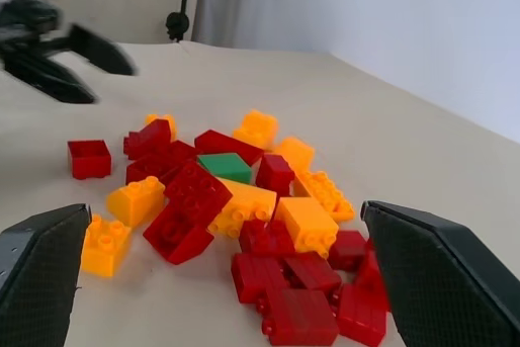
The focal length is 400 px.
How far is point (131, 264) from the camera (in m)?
0.263
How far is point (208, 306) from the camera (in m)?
0.243
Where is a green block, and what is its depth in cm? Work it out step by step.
Pixel: (226, 165)
Endpoints: (198, 158), (251, 171)
Size in pixels = sqrt((251 - 198)^2 + (171 - 158)^2) = 55 px
Physical size: about 4.5 cm
Distance from the camera = focal length * physical size / size in pixels = 400 * 4.5 / 55 = 32.7 cm
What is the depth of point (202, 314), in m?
0.237
